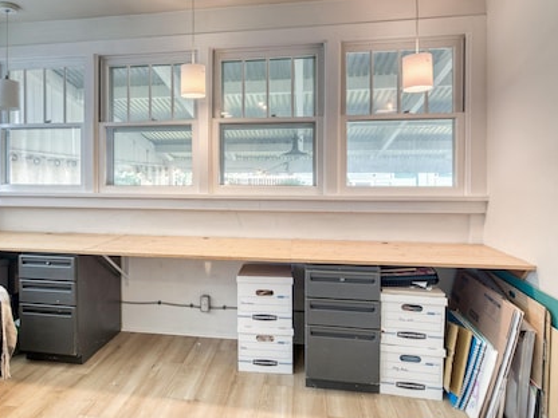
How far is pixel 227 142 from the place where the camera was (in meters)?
2.89

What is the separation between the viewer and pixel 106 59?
2827 millimetres

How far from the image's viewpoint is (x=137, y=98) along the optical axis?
288cm

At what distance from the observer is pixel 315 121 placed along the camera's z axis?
281 cm

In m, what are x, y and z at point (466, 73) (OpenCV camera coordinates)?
(1.27, -0.96, 2.72)

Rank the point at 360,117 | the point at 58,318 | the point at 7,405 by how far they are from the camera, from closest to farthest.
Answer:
the point at 7,405 → the point at 58,318 → the point at 360,117

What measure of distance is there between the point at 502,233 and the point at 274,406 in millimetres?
1736

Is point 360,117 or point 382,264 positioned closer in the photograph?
point 382,264

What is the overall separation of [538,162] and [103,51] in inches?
119

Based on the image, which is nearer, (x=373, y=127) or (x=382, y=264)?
(x=382, y=264)

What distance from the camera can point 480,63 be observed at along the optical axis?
8.77 feet

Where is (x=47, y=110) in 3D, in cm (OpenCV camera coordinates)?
(-199, -85, 288)

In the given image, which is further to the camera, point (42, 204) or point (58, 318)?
point (42, 204)

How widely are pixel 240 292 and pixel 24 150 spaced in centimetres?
226

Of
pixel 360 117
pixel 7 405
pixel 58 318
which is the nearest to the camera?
pixel 7 405

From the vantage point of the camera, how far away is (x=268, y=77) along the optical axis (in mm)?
2825

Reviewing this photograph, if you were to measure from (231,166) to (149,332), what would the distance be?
59.5 inches

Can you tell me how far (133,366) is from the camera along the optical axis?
2467 mm

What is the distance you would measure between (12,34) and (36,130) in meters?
0.82

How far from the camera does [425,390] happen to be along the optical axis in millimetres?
2367

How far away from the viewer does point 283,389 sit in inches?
92.5

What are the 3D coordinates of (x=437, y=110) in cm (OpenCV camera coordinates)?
(112, -73, 282)

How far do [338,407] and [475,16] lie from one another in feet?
8.70
